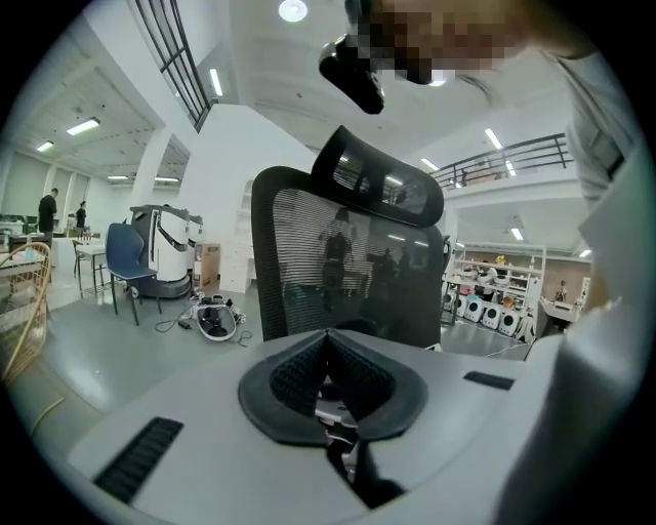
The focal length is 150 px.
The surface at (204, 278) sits 1.87 metres from the camera.
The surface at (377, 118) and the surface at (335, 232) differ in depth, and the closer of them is the surface at (335, 232).
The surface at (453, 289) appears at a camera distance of 2.58 metres.
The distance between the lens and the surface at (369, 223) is 0.32 metres.
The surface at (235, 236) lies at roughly 2.29 metres from the camera.
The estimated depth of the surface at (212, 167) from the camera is 2.07 metres.
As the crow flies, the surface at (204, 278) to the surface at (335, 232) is 2.40 metres.
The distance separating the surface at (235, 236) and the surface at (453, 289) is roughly 4.20 metres.
